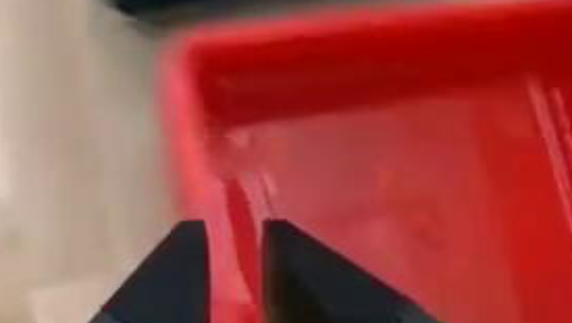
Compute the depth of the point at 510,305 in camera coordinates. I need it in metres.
approximately 0.39 m
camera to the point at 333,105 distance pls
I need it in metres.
approximately 0.37 m
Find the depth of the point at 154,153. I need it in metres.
approximately 0.36 m
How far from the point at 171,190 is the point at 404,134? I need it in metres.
approximately 0.13 m
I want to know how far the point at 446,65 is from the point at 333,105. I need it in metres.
approximately 0.06 m
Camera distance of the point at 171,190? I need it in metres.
approximately 0.35 m
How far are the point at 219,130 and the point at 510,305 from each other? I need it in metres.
approximately 0.18 m
